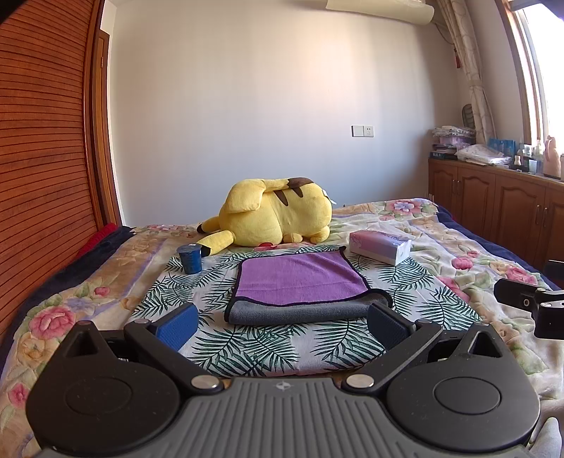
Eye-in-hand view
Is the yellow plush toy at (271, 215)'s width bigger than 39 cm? no
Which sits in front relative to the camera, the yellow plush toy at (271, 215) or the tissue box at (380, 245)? the tissue box
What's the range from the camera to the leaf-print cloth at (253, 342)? about 40.3 cm
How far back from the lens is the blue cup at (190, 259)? about 64.3 cm
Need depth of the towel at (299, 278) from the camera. about 60.0 cm
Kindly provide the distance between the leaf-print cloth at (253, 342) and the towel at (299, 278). about 22.9 cm
